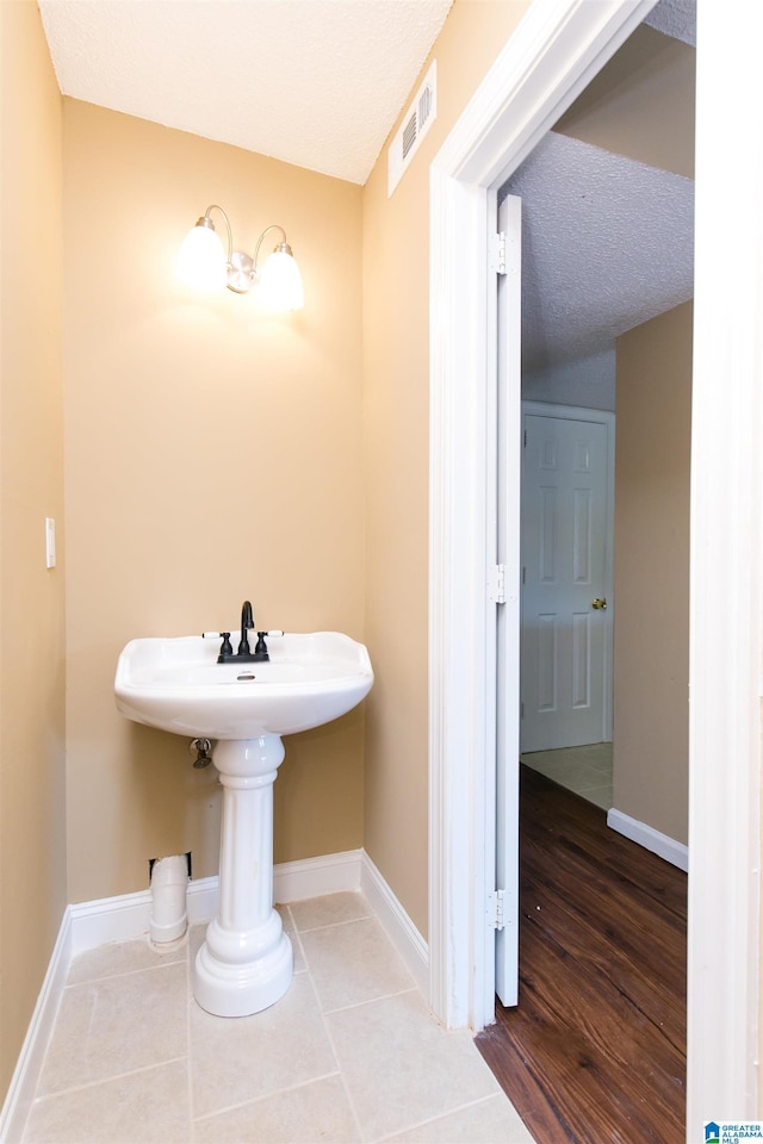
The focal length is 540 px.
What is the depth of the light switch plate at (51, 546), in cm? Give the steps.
Edge pixels: (49, 517), (51, 569)
True span: about 13.5 cm
Span in the image = sqrt((51 - 49)^2 + (569 - 517)^2) = 52 px
Depth = focal length * true span / span in the image = 540 * 13.5 / 52 = 140.2 cm
